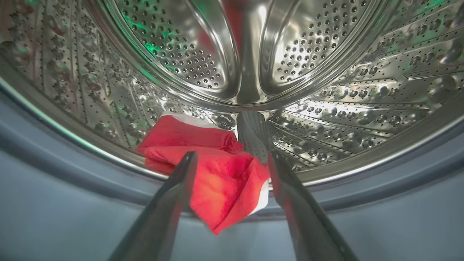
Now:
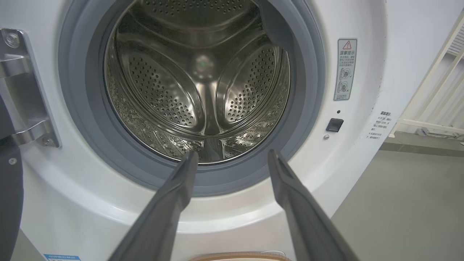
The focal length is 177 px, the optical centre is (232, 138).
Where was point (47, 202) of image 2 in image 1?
out of view
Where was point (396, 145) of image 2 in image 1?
out of view
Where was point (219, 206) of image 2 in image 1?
out of view
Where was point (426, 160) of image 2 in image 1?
out of view
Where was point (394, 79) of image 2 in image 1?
out of view
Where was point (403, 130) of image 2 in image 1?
out of view
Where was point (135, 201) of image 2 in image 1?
out of view
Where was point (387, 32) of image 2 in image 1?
out of view
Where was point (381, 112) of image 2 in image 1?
out of view
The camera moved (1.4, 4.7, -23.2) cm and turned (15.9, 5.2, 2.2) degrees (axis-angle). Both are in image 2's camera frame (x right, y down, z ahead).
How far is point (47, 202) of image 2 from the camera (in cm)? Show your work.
Same point in image 1: out of view, so can't triangulate
Depth ≈ 26.5 cm
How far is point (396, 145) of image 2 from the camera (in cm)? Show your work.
Same point in image 1: out of view, so can't triangulate
Depth ≈ 120.4 cm
